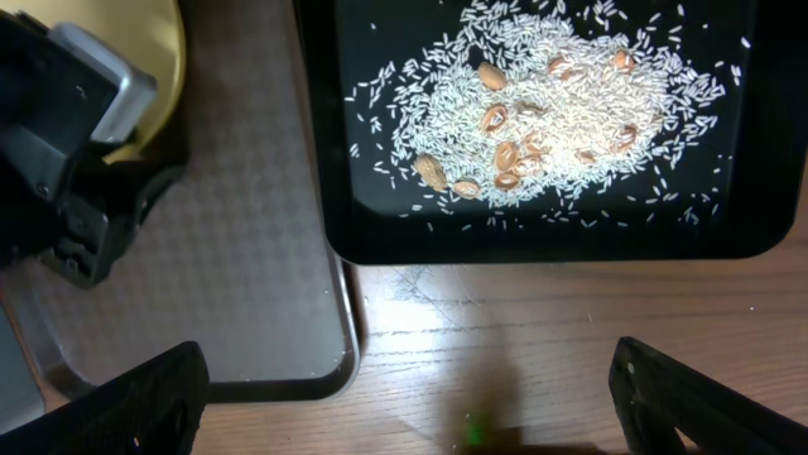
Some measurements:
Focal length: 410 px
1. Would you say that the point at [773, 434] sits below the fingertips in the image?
yes
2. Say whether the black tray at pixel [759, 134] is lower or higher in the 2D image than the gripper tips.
higher
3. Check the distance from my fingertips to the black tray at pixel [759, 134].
approx 0.276 m
